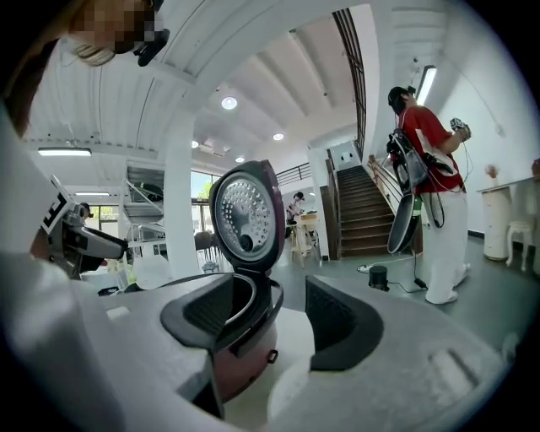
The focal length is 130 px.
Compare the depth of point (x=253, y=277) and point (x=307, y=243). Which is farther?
Point (x=307, y=243)
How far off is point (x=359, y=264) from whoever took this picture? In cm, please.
153.5 cm
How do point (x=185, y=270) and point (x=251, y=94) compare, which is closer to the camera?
Point (x=185, y=270)
